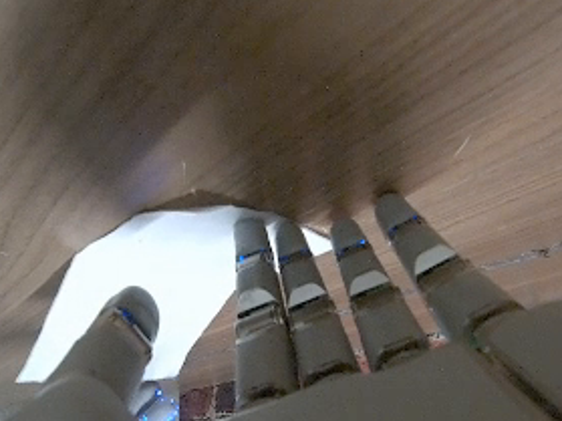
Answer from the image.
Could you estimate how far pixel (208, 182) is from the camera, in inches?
6.4in
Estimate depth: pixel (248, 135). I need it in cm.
14.0cm
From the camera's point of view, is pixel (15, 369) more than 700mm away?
no
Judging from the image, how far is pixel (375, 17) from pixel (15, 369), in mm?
477mm
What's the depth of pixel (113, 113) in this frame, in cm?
12.3cm
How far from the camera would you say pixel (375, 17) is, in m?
0.108m
